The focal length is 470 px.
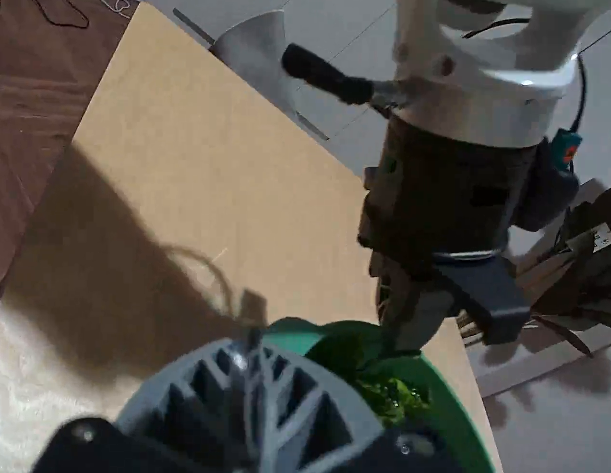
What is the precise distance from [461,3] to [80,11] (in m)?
1.94

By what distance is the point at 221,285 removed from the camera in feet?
1.15

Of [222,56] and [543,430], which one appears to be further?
[222,56]

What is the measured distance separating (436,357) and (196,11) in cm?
219.7

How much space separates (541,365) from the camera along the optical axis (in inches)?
62.97

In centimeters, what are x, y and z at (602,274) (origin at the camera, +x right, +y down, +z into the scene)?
(89.8, 11.9, 140.8)

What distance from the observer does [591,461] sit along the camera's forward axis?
4.639ft

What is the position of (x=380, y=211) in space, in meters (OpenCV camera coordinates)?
(0.041, -0.013, 0.253)

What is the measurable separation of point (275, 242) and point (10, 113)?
44.47 inches

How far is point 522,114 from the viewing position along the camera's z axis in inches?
7.87

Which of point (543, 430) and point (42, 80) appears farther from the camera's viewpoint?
point (543, 430)

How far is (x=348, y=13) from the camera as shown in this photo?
2.33m

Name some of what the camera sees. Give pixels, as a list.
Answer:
- spoon (251, 346)

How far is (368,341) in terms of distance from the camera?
0.972 ft

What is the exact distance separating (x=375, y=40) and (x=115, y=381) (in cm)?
252.6

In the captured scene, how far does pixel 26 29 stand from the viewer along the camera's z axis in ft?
4.56

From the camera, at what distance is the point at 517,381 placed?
5.454 ft

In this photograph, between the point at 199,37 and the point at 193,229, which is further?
the point at 199,37
